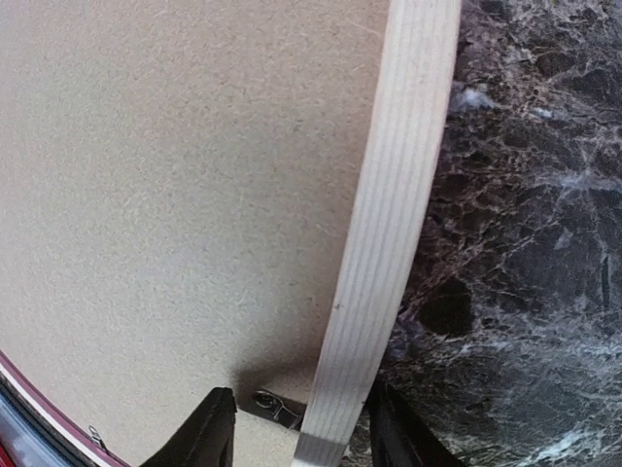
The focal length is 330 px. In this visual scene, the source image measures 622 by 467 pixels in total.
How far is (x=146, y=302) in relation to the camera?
0.11 metres

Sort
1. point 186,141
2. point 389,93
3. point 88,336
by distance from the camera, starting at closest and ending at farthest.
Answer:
1. point 389,93
2. point 186,141
3. point 88,336

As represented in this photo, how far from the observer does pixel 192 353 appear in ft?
0.35

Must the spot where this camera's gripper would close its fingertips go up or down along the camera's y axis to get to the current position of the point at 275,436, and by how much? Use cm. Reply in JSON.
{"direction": "down", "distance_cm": 2.1}

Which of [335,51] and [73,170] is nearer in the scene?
[335,51]

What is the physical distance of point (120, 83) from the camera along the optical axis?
93 mm

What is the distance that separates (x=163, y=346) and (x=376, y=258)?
8.4 centimetres

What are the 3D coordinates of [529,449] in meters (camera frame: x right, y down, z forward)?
(0.081, 0.077, 0.082)

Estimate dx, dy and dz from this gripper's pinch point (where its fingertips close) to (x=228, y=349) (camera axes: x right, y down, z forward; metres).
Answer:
(-0.024, -0.015, 0.007)

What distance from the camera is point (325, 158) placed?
0.08 m

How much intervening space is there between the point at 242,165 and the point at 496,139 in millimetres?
66

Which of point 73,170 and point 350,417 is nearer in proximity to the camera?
point 350,417

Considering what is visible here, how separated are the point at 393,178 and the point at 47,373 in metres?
0.22

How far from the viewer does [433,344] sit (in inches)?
3.39

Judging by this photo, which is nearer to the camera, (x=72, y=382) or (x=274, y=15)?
(x=274, y=15)

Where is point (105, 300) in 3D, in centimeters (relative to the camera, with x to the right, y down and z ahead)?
(-7.8, 2.6, 11.4)

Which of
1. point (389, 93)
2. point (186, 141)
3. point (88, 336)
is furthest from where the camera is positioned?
point (88, 336)

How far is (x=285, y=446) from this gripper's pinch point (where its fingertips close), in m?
0.03

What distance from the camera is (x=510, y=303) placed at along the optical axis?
7.7cm

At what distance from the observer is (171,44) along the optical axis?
8.5 centimetres

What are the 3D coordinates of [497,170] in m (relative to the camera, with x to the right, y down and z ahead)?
(0.048, -0.016, 0.071)

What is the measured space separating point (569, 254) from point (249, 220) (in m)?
0.09

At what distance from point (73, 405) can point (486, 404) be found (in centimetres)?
21.0

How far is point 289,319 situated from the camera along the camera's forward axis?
9.2 cm

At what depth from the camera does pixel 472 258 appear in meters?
0.08

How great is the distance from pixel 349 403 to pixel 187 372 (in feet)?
0.20

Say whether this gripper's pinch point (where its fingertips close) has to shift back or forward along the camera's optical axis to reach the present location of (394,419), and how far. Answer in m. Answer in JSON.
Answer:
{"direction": "back", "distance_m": 0.022}
